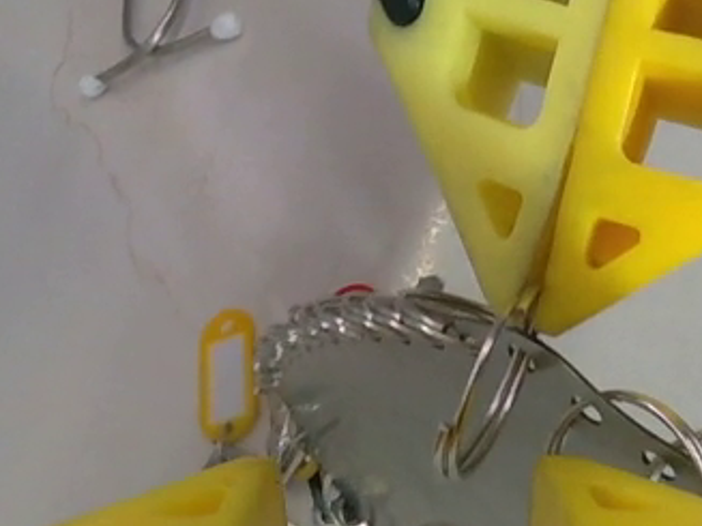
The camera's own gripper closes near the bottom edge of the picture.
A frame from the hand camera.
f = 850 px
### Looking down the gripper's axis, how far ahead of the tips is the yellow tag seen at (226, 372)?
16 cm.

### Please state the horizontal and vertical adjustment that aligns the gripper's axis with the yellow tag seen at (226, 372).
Left 6 cm / down 11 cm.

